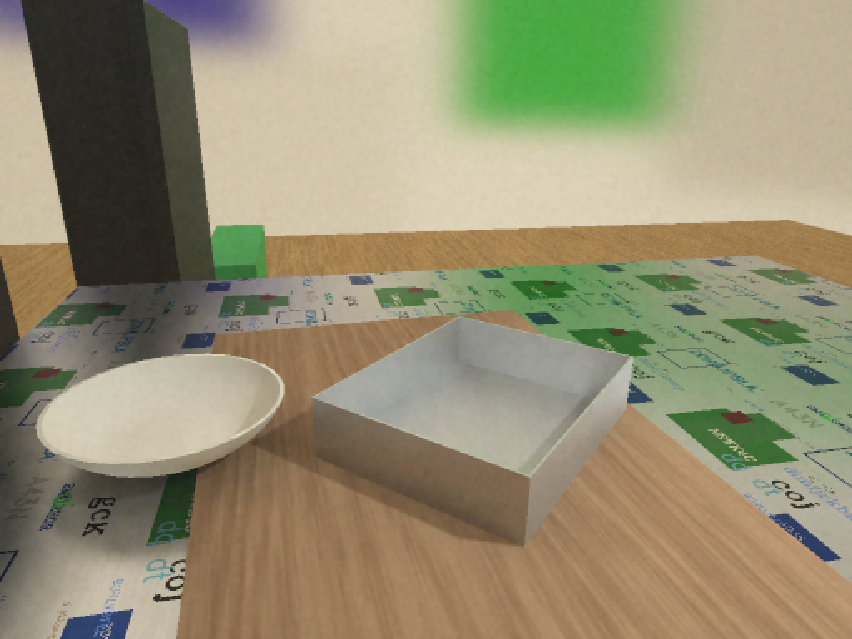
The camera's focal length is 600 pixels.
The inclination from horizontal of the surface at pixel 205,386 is 37°.
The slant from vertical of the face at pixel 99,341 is 90°.
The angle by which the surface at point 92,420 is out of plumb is 53°.
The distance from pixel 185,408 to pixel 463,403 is 22.6 centimetres.
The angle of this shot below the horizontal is 20°.
